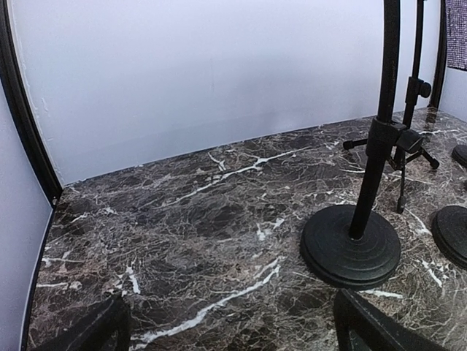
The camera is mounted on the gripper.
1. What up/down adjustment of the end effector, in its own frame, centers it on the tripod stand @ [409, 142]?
51 mm up
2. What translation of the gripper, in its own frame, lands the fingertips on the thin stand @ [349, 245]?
120 mm right, 69 mm down and 118 mm forward
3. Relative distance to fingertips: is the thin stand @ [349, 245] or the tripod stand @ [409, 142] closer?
The tripod stand
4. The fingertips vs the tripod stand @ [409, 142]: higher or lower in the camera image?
Lower
